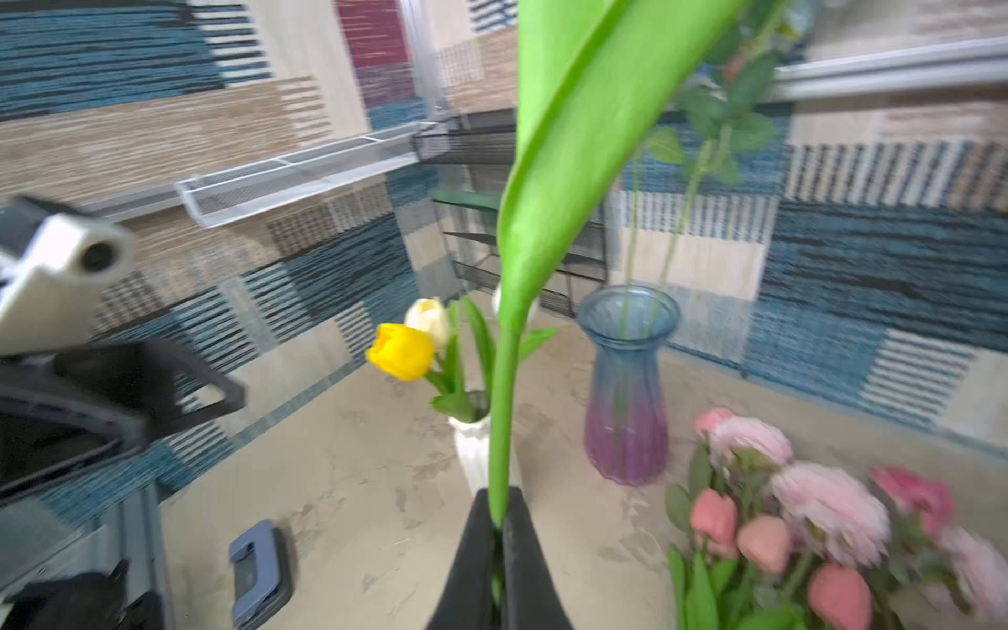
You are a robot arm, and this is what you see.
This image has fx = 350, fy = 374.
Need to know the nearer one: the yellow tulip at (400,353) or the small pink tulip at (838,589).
the yellow tulip
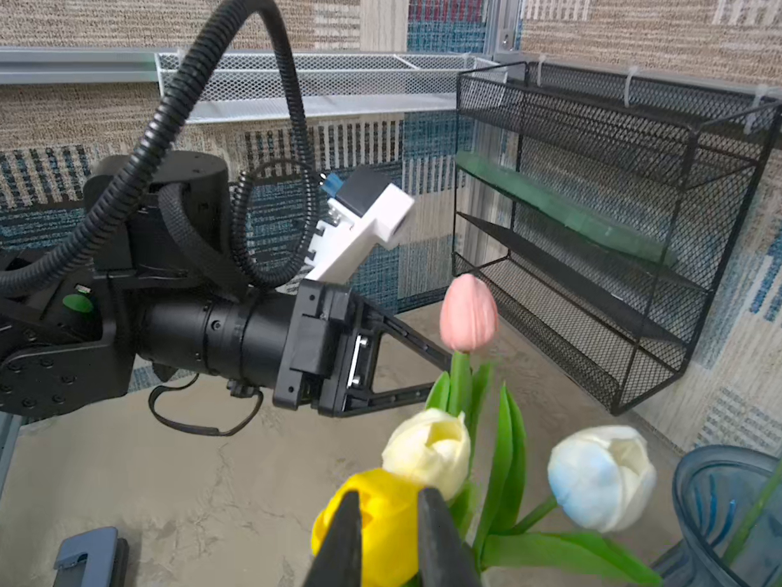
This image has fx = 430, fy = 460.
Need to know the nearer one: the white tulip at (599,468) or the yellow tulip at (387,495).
the yellow tulip
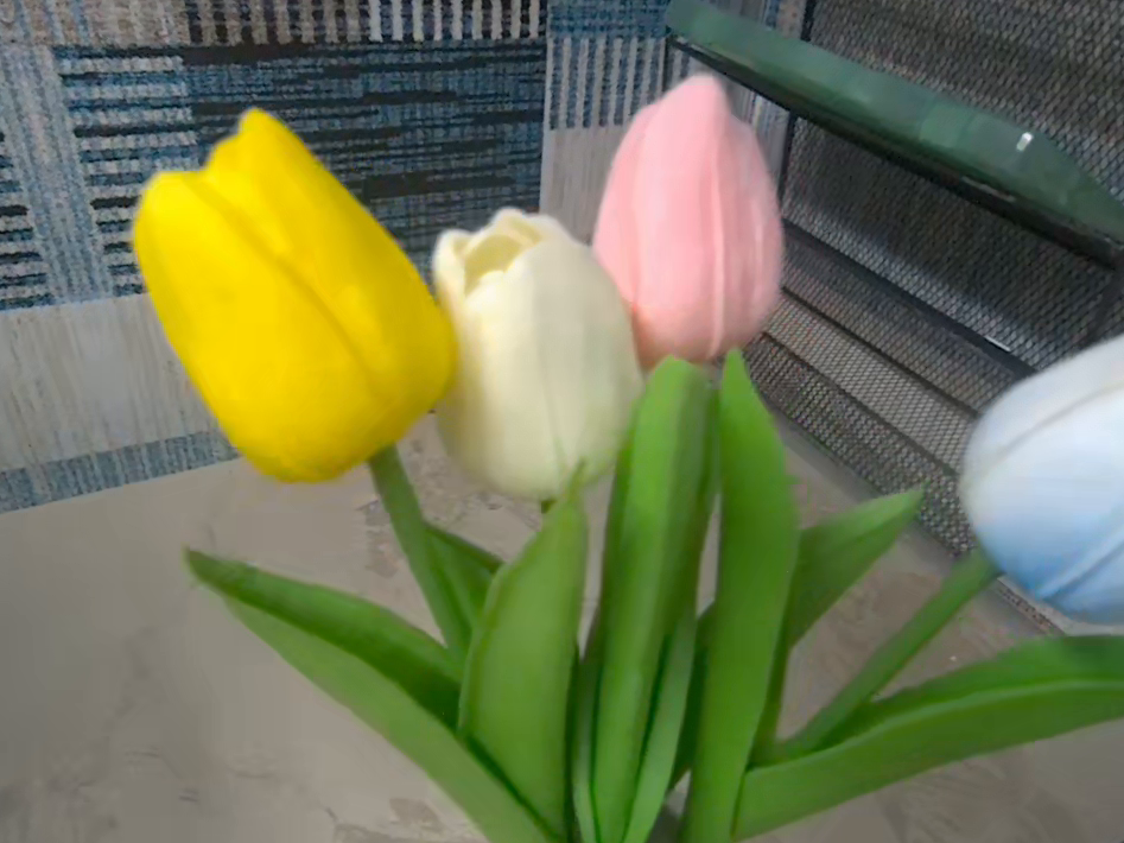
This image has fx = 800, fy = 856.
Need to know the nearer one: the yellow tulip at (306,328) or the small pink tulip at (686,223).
the yellow tulip
